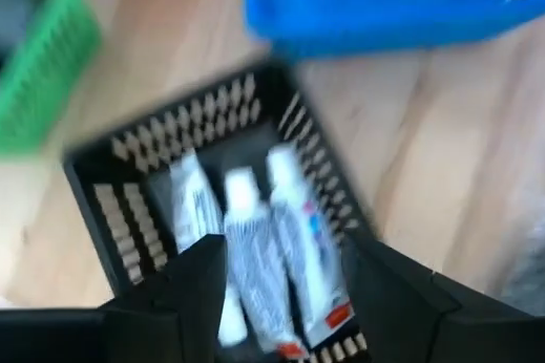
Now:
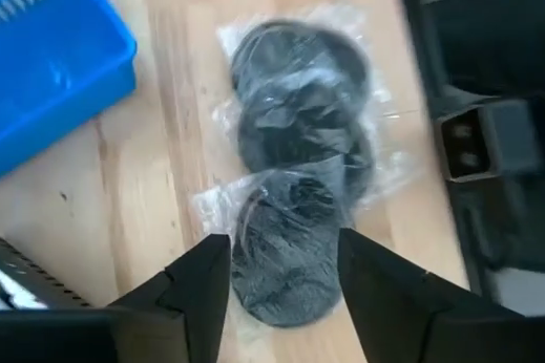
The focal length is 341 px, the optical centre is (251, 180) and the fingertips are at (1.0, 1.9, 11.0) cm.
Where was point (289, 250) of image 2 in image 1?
out of view
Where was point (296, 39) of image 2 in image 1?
out of view
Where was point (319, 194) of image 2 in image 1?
out of view
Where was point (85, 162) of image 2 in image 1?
[394, 90]
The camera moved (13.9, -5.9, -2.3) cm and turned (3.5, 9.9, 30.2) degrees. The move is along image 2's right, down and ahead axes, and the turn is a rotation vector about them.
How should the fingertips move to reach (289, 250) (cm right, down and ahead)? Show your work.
In image 1: out of view, so can't triangulate
Depth by eye ≈ 22.4 cm
Right of the camera = (x - centre x) × depth / focal length = (289 - 251) × 22.4 / 341 = 2.5 cm
Down from the camera = (y - centre y) × depth / focal length = (250 - 180) × 22.4 / 341 = 4.6 cm
From the fingertips = (right, down, depth) - fingertips = (2.5, 4.6, 22.4) - (1.0, 1.9, 11.0) = (1.5, 2.7, 11.4) cm
Would closing now pinch that exact spot? no
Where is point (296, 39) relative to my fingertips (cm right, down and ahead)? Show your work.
In image 1: out of view, so can't triangulate
Depth by eye ≈ 26.1 cm
Right of the camera = (x - centre x) × depth / focal length = (296 - 251) × 26.1 / 341 = 3.4 cm
Down from the camera = (y - centre y) × depth / focal length = (39 - 180) × 26.1 / 341 = -10.8 cm
From the fingertips = (right, down, depth) - fingertips = (3.4, -10.8, 26.1) - (1.0, 1.9, 11.0) = (2.4, -12.7, 15.1) cm
Would closing now pinch that exact spot? no
